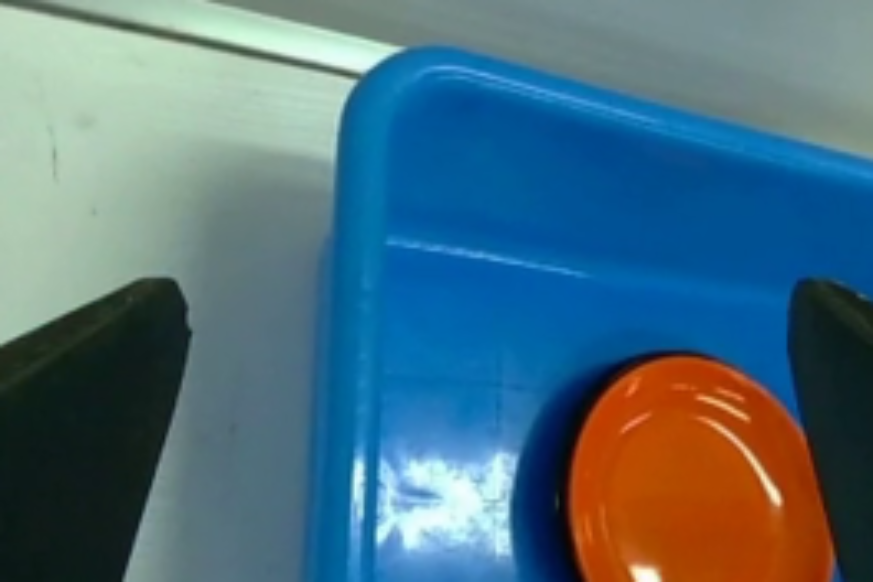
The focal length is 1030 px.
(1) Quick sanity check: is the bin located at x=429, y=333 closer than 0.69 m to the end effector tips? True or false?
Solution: True.
